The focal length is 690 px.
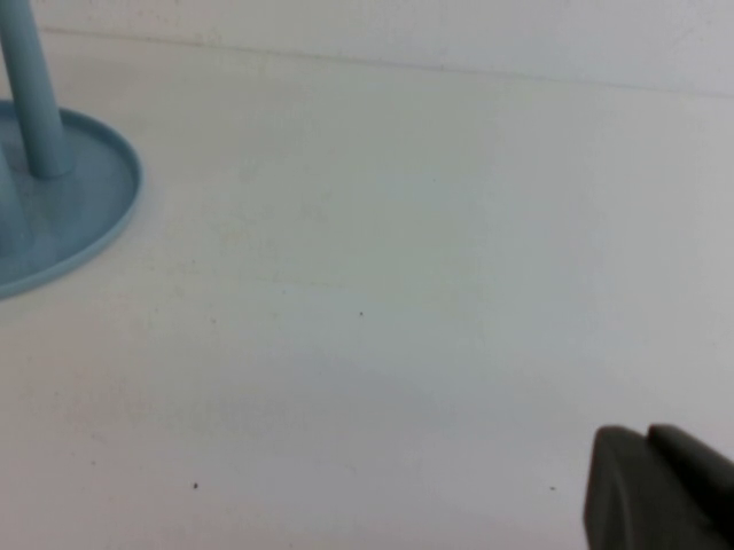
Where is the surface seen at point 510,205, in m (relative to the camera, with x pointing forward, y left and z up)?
(0.428, -0.090, 0.052)

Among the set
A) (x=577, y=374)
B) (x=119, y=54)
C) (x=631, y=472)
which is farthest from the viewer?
(x=119, y=54)

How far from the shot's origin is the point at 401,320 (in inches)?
13.55

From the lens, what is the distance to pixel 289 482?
10.69 inches

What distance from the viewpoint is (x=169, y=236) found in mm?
375

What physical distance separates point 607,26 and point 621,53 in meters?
0.025

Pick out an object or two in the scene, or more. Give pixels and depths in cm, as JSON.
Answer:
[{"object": "stand", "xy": [80, 219], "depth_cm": 37.4}]

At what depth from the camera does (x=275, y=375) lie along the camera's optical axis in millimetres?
311

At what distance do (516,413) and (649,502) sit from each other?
0.222 metres

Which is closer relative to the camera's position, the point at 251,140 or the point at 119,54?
the point at 251,140

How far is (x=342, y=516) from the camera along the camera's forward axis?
0.263 m

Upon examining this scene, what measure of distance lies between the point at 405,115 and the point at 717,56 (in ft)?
0.889

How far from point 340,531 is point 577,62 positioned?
454 mm

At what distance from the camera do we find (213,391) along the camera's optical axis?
30.1 centimetres

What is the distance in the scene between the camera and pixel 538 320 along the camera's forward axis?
1.161ft

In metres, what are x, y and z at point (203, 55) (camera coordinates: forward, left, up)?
(0.540, 0.124, 0.181)

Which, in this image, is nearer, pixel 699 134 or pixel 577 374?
pixel 577 374

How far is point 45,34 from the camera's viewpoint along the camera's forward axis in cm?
54.3
